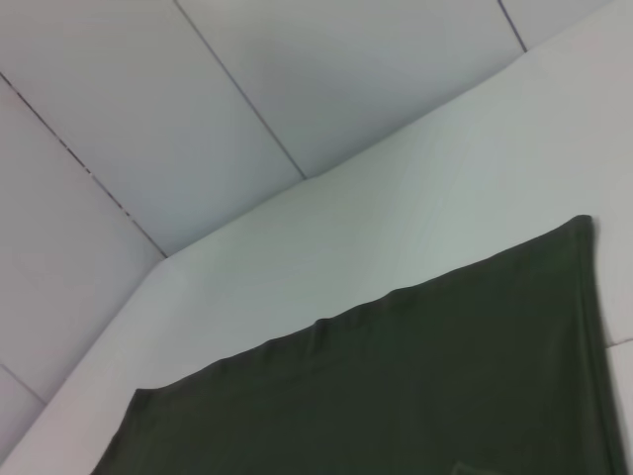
Question: The surface at 161,103 to the surface at 478,408, how far?
Answer: 32.4 inches.

Question: Depth difference? the surface at 161,103 vs. the surface at 583,237.
Answer: 23.3 inches.

Question: From this vantage point, how far off is the surface at 579,244?
Answer: 16.6 inches.

Question: Tell me how far into the scene the surface at 398,59 sits, measured from the camera.
Answer: 33.9 inches.

Question: is the surface at 478,408 more distant from the lens than the surface at 580,250
Answer: No.

Question: How far into the scene is the surface at 584,427, counting from the camera?
Answer: 11.9 inches.

Question: Tell me how far it is between the surface at 580,250 and the surface at 584,427.
Answer: 5.9 inches.

Question: Please give distance of the surface at 583,237 from the surface at 398,59.
Answer: 20.1 inches.

